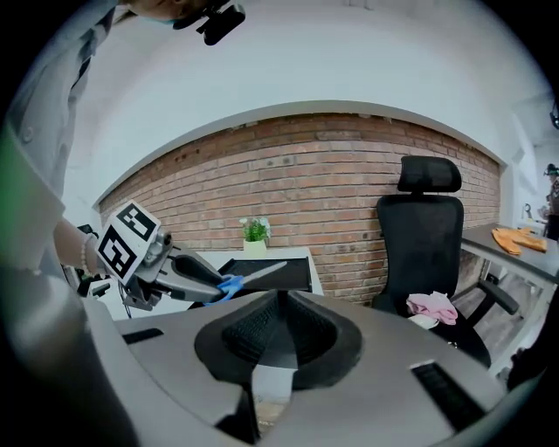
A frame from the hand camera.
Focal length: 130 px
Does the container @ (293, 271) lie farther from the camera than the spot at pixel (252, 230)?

No.

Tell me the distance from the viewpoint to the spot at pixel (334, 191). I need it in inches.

25.3

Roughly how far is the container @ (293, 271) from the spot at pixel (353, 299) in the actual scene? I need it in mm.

684

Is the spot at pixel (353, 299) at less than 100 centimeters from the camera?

Yes.

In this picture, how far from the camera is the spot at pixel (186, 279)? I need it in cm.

16.1

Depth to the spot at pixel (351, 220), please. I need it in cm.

65.0

